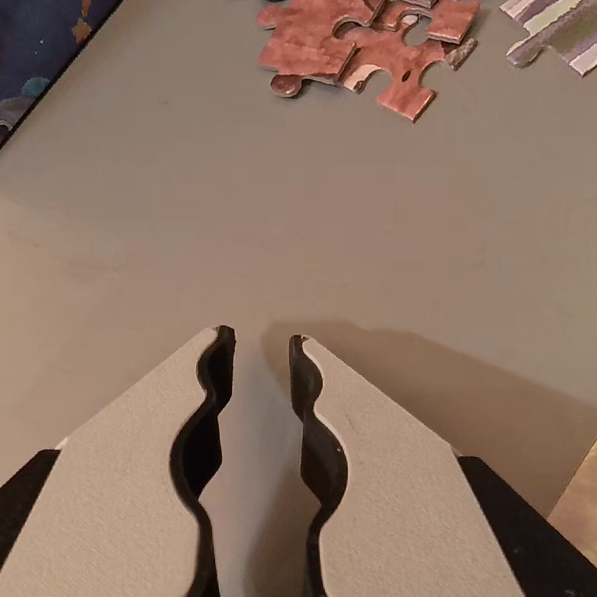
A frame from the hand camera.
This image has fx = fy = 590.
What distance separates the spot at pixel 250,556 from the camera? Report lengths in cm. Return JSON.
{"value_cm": 13.9}

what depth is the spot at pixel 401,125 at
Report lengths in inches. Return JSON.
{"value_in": 7.3}

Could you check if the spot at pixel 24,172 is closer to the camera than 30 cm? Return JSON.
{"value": true}

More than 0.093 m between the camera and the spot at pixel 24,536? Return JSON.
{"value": false}

